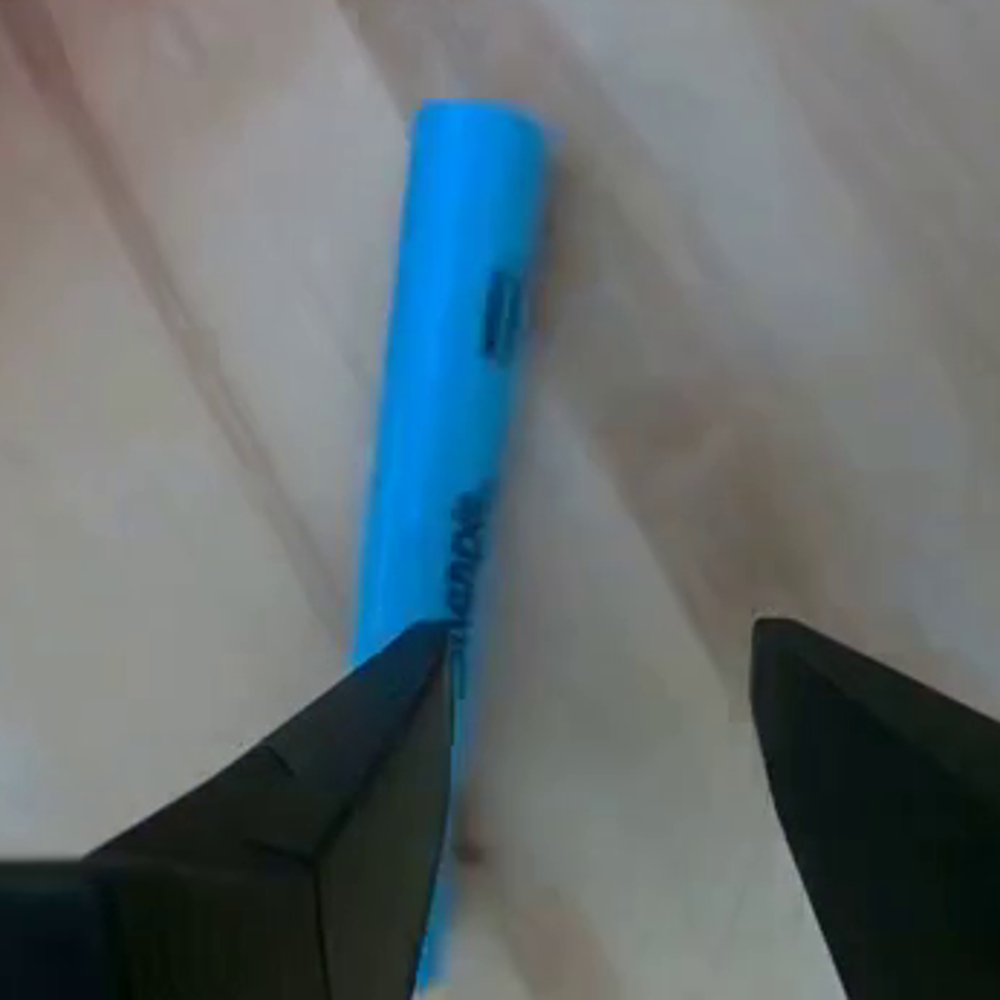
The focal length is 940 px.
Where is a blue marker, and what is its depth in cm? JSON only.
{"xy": [481, 143], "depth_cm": 11.2}
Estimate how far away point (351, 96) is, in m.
0.13
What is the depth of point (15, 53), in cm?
13.7
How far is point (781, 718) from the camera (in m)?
0.10
